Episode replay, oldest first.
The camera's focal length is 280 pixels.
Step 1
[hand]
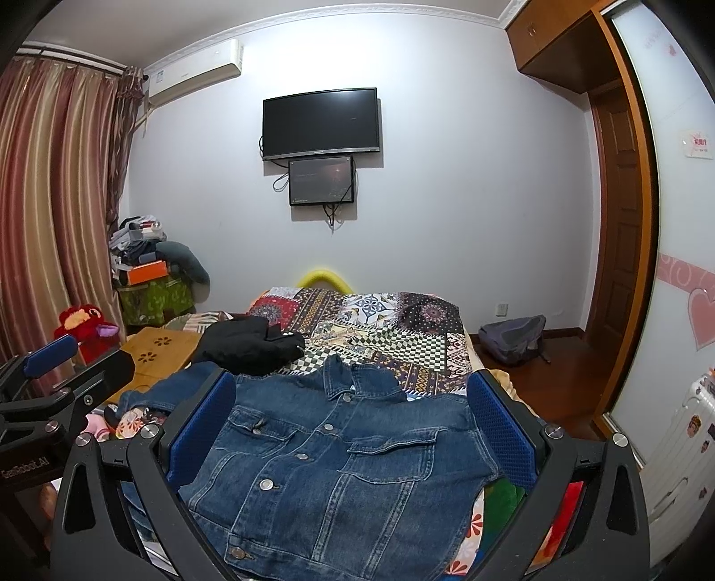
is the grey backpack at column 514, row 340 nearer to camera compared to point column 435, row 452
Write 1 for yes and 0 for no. 0
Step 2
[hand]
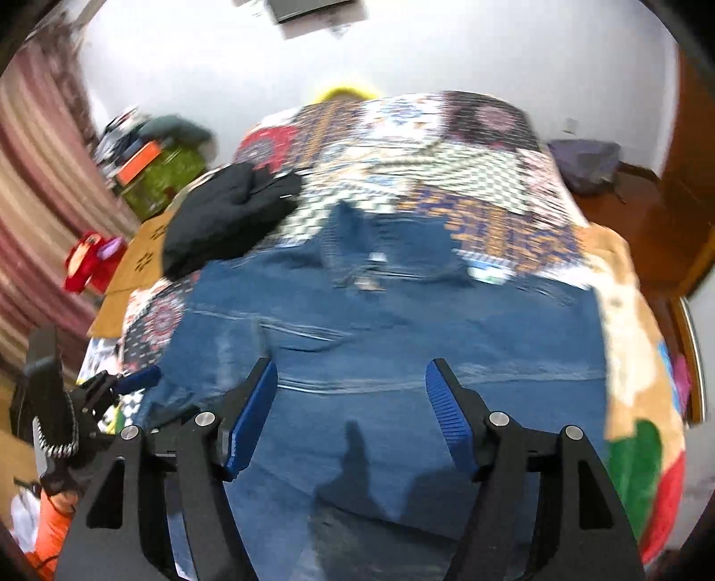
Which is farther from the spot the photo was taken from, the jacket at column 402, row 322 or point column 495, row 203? point column 495, row 203
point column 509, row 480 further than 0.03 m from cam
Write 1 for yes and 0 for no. 1
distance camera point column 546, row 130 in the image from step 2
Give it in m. 1.02 m
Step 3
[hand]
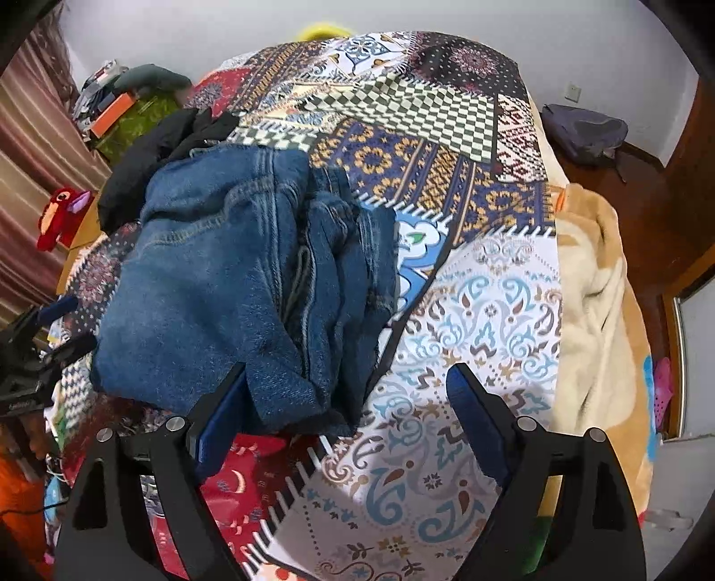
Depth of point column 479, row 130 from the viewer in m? 0.30 m
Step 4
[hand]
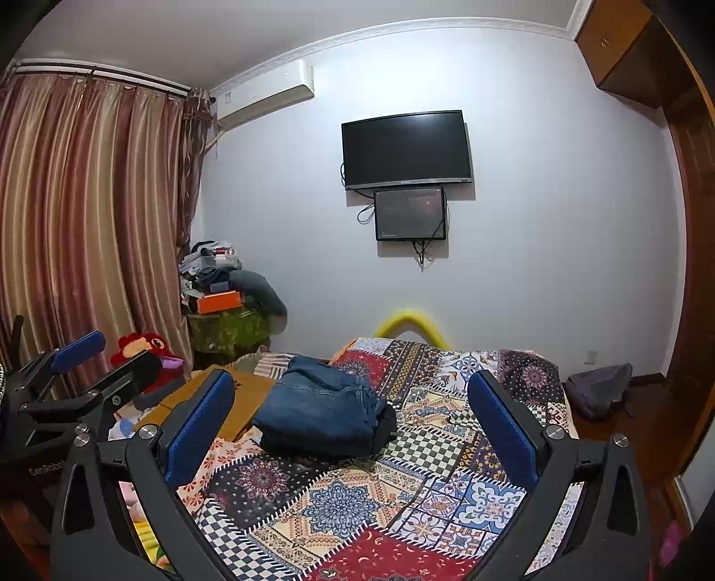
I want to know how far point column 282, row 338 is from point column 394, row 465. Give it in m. 1.67 m
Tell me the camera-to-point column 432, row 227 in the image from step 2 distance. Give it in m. 0.33 m
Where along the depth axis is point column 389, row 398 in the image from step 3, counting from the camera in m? 0.15 m
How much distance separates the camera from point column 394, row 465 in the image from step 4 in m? 0.48 m
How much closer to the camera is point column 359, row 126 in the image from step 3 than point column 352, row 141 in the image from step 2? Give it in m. 0.26 m
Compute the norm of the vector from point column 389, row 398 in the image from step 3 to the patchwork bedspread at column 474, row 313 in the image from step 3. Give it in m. 0.08 m
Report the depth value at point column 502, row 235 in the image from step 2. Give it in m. 0.35 m
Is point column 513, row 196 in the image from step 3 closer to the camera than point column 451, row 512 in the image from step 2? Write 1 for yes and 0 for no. 0
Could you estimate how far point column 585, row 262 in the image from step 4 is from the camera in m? 1.16 m
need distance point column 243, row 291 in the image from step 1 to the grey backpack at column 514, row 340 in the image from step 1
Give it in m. 1.85 m
